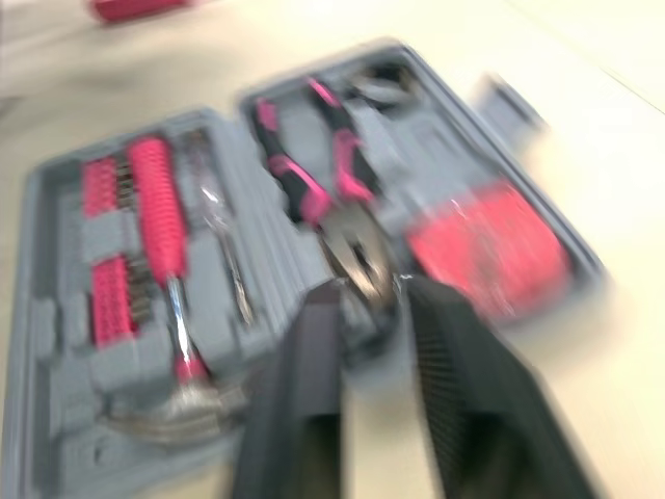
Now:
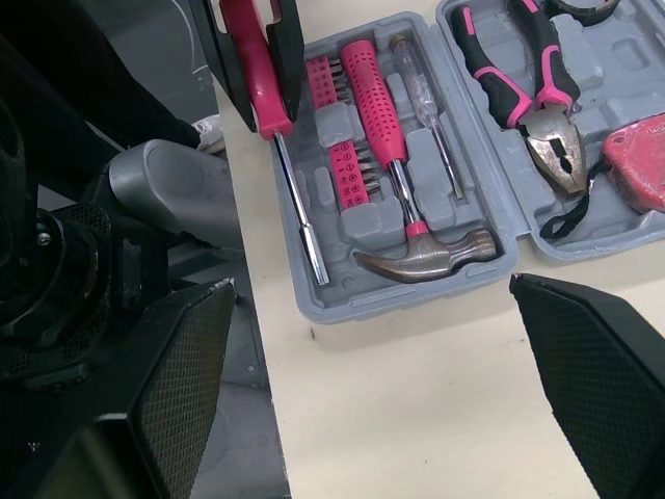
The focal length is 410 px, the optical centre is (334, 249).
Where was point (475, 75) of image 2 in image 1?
[273, 173]
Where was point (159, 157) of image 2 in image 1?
out of view
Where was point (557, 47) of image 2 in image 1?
[361, 141]
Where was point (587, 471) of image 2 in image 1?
on the gripper
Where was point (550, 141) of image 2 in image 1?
[350, 245]
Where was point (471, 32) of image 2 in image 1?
[269, 128]
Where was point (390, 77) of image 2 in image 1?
[185, 179]
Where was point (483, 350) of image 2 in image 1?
out of view
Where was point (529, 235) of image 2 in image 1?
hidden
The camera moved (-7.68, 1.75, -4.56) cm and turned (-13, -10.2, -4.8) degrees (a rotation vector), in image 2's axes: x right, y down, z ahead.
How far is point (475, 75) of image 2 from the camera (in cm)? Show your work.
In image 1: (273, 173)
Lens distortion: small
Without the rotation = (273, 173) rotated by (13, 10.2, 4.8) degrees = (356, 70)
Shift in x = 356 - 475 = -119 px
Pixels from centre = 356 - 334 = 22 px
Depth = (focal length * move right - pixels from centre * move ahead) / shift = (410 * (-7.68) - 22 * (-4.56)) / (-119) = (-3148.8 - (-100.32)) / (-119) = -3048.48 / (-119) = 25.6 cm
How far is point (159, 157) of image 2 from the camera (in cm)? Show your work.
In image 1: out of view, so can't triangulate
Depth ~ 38.4 cm
